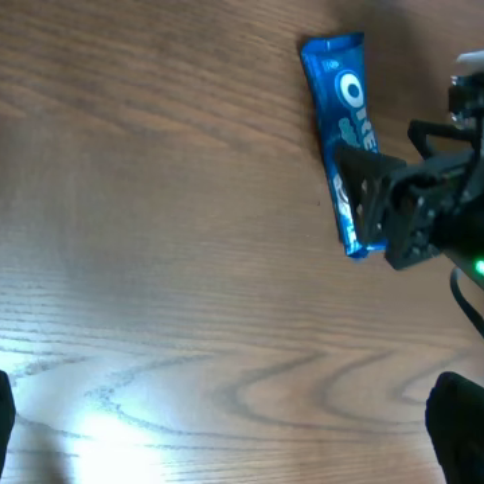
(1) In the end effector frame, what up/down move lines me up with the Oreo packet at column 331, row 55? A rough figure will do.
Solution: 5 centimetres up
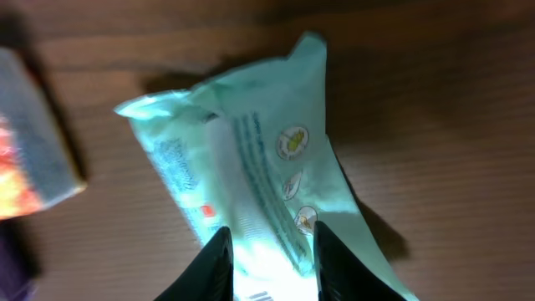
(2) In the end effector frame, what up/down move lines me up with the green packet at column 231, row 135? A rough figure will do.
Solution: 3 centimetres up
